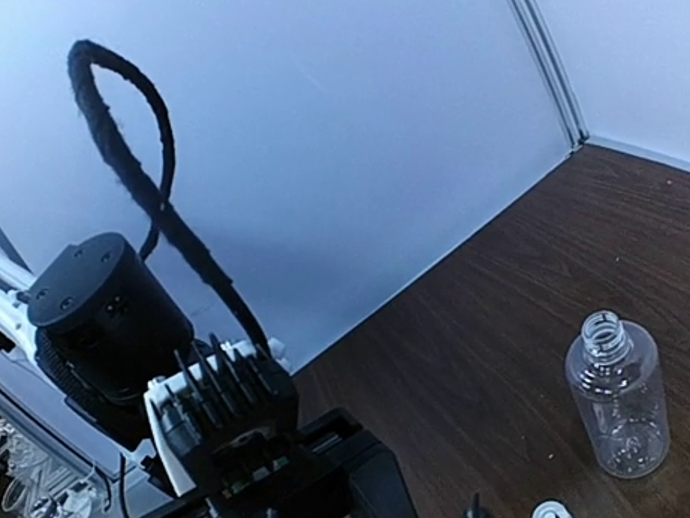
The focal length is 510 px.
Q1. Is it point (494, 84) or point (666, 93) that's farther from the camera?
A1. point (494, 84)

Q2. Which is nearest the camera out of point (400, 274) and point (481, 445)?
A2. point (481, 445)

Q3. Could you check which is nearer to the camera, point (497, 8) or point (84, 315)?
A3. point (84, 315)

Q4. Give the depth of point (608, 440) relative to the camera. (Unit: cm) Leave out the unit.
A4. 33.4

Q5. Please estimate how far point (608, 440) lies from point (497, 8). (Unit: cm) Leave out the unit.
A5. 65.1

Q6. Please estimate how far point (84, 315) lies from point (666, 93). (Unit: cm) Leave out the unit.
A6. 70.1

